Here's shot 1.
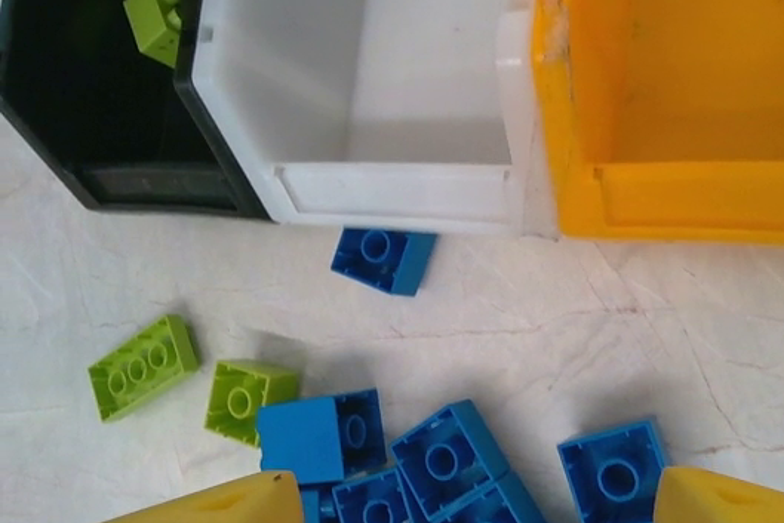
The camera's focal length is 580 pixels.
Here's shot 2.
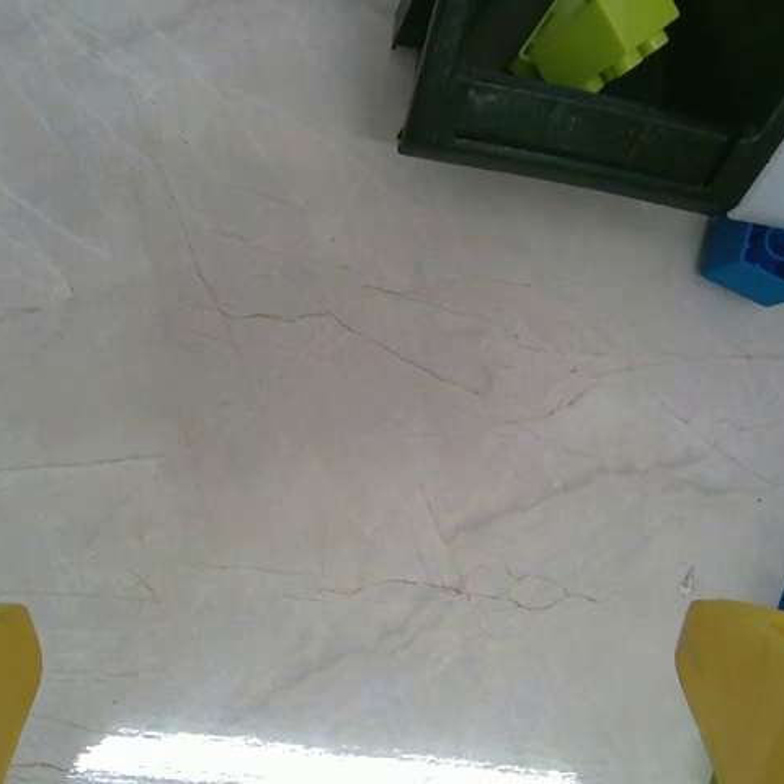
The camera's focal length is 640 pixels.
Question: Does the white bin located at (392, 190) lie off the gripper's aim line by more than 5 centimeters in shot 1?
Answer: nope

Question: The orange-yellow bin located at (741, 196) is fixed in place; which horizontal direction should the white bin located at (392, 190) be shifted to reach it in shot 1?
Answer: right

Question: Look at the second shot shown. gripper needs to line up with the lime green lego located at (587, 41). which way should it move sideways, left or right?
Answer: right

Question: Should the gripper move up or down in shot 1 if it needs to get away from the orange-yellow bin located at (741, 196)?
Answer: down

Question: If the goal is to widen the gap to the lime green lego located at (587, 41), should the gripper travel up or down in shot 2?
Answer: down

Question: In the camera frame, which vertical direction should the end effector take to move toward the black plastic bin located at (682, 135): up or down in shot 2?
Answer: up

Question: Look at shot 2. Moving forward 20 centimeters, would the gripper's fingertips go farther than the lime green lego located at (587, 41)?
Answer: yep

